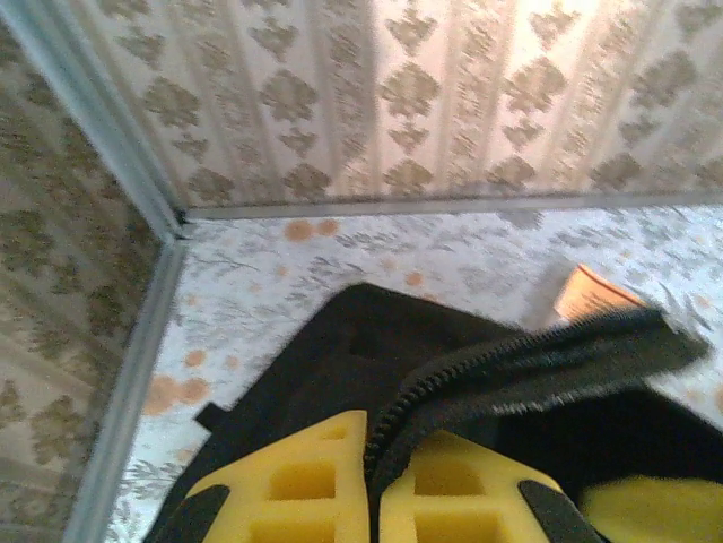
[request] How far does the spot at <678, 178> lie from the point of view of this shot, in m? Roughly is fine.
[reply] 0.60 m.
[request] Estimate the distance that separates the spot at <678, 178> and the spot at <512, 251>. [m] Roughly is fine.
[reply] 0.27 m.
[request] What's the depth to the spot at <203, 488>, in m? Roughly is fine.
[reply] 0.06 m.
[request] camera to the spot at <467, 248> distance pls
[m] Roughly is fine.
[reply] 0.57 m.
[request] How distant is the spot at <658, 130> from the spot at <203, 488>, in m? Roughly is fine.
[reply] 0.65 m.
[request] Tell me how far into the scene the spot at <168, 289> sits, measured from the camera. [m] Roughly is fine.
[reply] 0.57 m.
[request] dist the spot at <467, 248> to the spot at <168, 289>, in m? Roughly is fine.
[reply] 0.39 m.
